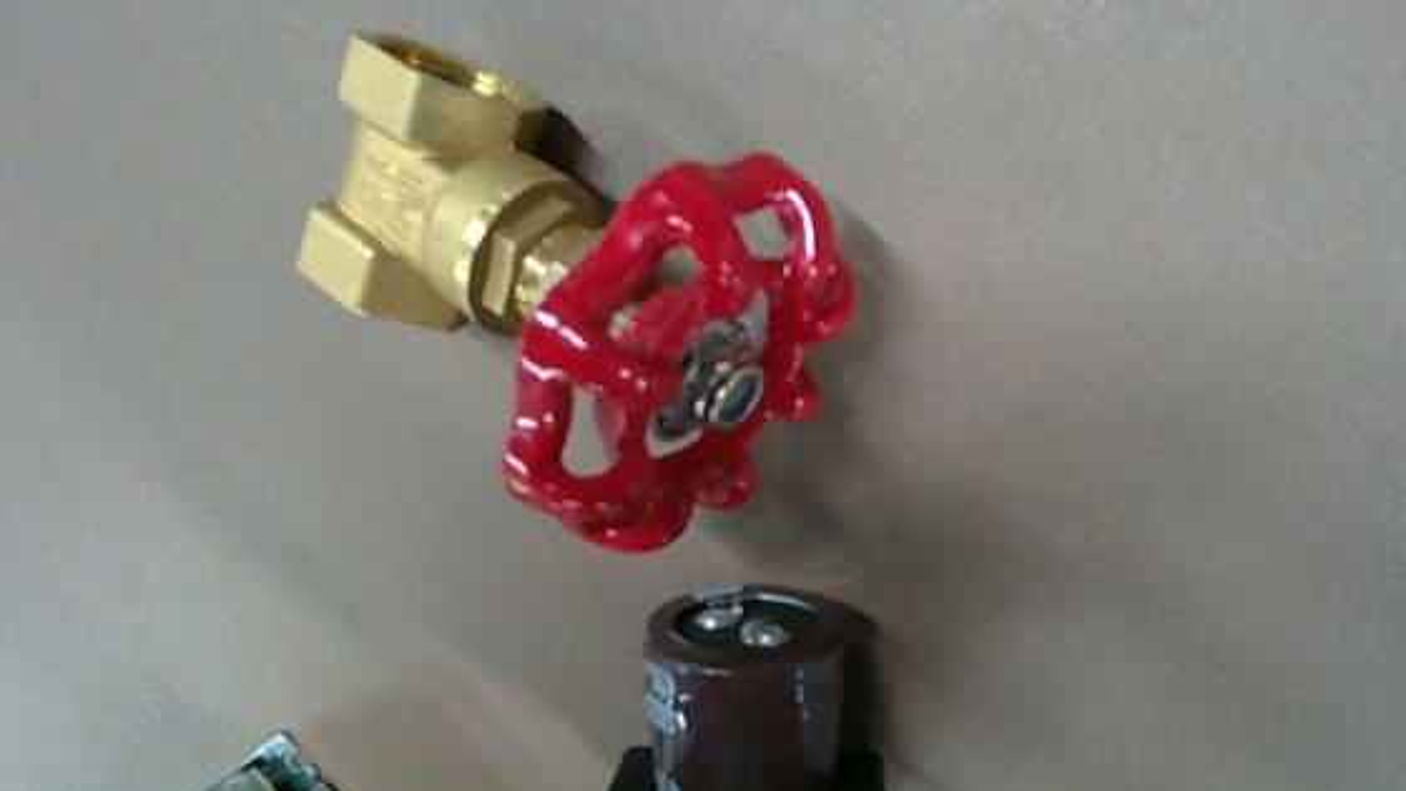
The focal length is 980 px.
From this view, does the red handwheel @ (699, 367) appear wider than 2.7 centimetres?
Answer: yep
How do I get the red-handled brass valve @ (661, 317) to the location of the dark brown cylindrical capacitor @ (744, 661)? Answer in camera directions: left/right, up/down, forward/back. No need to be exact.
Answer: 1 centimetre to the right, 4 centimetres down and 3 centimetres forward
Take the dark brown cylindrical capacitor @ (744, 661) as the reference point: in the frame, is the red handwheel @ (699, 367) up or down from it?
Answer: up
